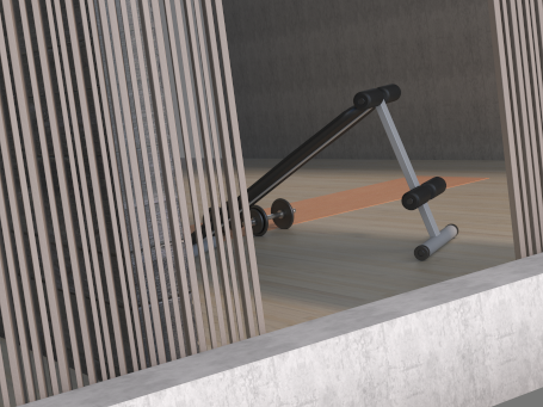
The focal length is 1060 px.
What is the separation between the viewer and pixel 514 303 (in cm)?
293

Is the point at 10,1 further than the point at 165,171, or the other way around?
the point at 165,171

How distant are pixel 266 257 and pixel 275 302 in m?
0.97

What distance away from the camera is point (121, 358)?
8.20ft

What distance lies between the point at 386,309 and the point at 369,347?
0.17 metres

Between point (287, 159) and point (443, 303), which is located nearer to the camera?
point (443, 303)

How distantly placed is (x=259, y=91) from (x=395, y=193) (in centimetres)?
357

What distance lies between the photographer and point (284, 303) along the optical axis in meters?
4.13

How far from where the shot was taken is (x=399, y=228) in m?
5.46

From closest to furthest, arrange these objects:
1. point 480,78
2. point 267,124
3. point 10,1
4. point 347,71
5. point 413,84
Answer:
point 10,1 < point 480,78 < point 413,84 < point 347,71 < point 267,124

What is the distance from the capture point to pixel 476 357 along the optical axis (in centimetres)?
286

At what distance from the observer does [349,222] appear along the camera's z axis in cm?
584

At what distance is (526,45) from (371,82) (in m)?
5.42

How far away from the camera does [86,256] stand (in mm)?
2431

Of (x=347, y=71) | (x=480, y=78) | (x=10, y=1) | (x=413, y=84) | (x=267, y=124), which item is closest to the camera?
(x=10, y=1)

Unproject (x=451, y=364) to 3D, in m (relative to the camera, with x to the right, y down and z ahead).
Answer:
(0.46, 0.42, 2.81)

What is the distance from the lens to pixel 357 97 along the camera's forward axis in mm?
4618

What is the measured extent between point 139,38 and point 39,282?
0.62m

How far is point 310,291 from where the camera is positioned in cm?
428

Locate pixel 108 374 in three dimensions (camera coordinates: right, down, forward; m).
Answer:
(-0.51, 0.54, 3.32)

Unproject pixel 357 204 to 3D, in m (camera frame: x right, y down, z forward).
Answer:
(0.51, 0.01, 6.43)

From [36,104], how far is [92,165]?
20 cm

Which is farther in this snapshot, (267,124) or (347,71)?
(267,124)
